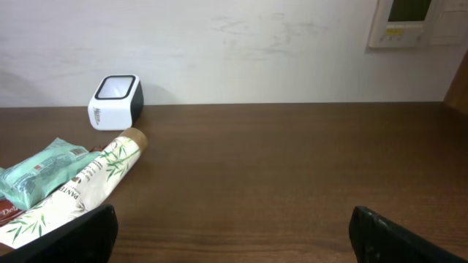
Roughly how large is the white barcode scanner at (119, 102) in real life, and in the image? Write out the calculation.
Actual span ≈ 12.2 cm
Edges: (89, 104), (143, 101)
Apparent span = √((143 − 89)² + (104 − 101)²) = 54 px
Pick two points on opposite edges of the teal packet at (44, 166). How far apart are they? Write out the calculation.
Actual span ≈ 5.1 cm
Edges: (36, 154), (58, 186)
Apparent span = √((58 − 36)² + (186 − 154)²) = 39 px
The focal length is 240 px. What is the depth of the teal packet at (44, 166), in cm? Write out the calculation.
Distance = focal length × actual span ÷ apparent span = 240 × 5.1 ÷ 39 = 31.4 cm
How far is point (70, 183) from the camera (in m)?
0.291
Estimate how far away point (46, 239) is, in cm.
6.4
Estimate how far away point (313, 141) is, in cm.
46.5
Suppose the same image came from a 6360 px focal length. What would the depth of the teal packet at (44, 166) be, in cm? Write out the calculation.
Distance = focal length × actual span ÷ apparent span = 6360 × 5.1 ÷ 39 = 831.7 cm
